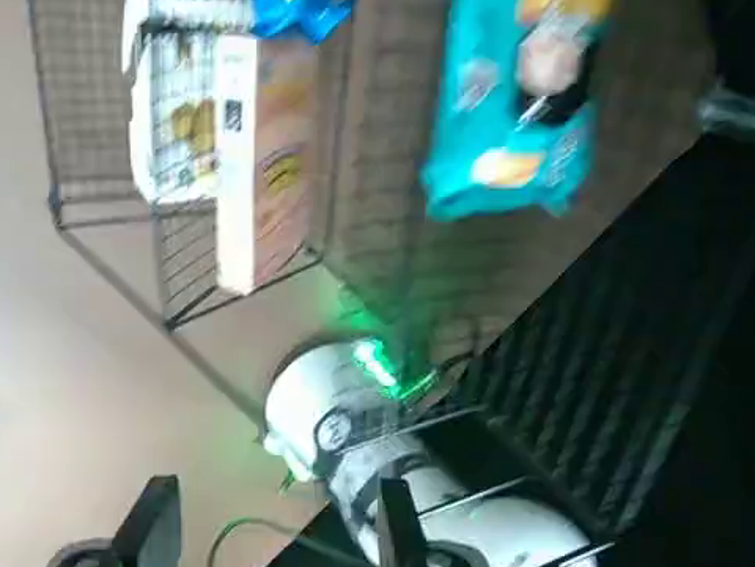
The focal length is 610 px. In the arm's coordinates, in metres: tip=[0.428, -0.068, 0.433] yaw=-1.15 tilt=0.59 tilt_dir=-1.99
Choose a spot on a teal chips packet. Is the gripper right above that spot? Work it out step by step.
Teal chips packet: pixel (526, 49)
Where the gripper would land: (88, 109)
Offset right in the picture ≈ 0.099 m
Offset up in the picture ≈ 0.095 m
Picture right, in the arm's axes = (cos(yaw), sin(yaw)) = (cos(-1.15), sin(-1.15)) = (0.408, -0.913)
Picture up, in the arm's axes = (-sin(yaw), cos(yaw)) = (0.913, 0.408)
Move = offset right × picture right + offset up × picture up = 0.099 × (0.408, -0.913) + 0.095 × (0.913, 0.408) = (0.127, -0.052) m
New position = tip + move = (0.428, -0.068) + (0.127, -0.052) = (0.555, -0.120) m
Distance to move = √(0.127² + (-0.052)²) = 0.137 m
Lined up (within 0.02 m)? 0.137 ≥ 0.02, so no
